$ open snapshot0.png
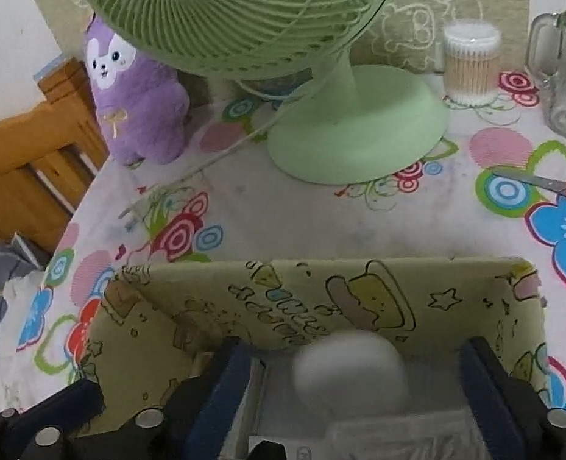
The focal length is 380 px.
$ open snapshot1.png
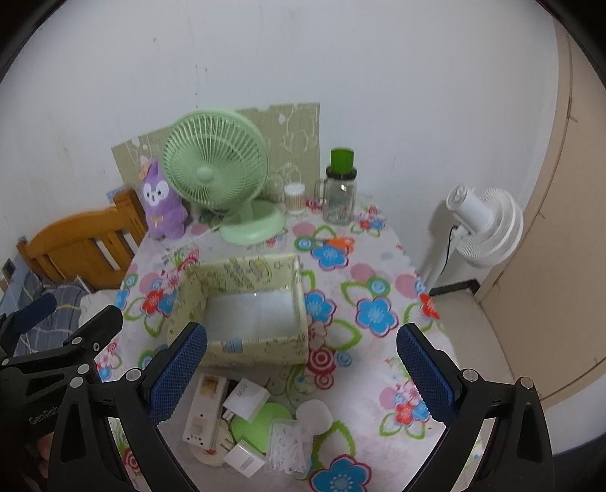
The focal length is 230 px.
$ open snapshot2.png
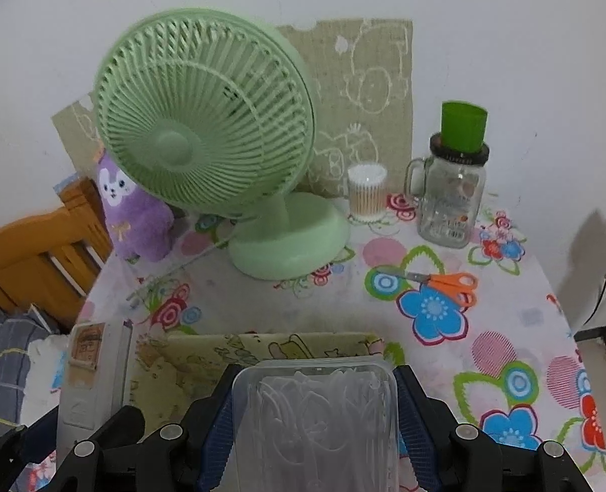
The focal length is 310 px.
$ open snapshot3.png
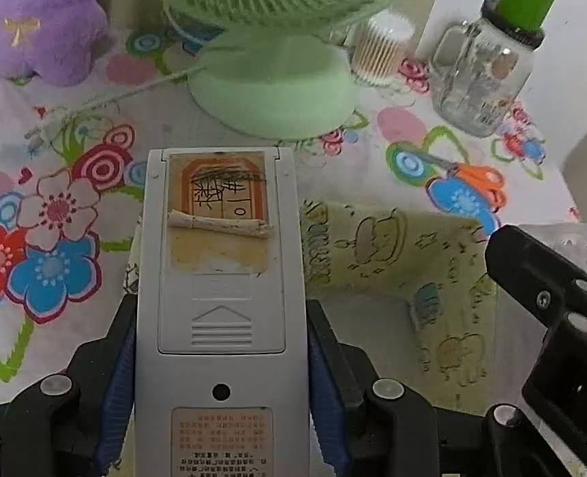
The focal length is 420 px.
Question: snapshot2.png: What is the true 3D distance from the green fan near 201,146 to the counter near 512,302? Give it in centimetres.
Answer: Roughly 36 cm

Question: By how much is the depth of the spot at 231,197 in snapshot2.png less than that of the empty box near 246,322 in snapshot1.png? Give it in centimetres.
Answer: 12 cm

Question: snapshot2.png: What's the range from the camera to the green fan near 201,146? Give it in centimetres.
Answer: Roughly 22 cm

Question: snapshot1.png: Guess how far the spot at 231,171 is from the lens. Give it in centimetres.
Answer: Roughly 37 cm

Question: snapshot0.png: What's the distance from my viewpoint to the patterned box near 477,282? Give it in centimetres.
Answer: Roughly 12 cm

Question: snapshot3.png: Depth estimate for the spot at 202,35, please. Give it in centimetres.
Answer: Roughly 43 cm

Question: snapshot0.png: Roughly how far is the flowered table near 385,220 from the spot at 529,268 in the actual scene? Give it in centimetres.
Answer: Roughly 16 cm

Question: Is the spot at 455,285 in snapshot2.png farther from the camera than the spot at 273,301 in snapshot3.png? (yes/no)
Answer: Yes

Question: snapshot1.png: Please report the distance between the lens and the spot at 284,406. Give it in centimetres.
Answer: Roughly 30 cm

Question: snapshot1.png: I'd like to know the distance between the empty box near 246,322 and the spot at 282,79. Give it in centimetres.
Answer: Roughly 54 cm

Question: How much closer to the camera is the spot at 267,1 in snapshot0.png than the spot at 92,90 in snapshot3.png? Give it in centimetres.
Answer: 20 cm

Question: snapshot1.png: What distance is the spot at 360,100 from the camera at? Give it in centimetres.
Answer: Roughly 48 cm

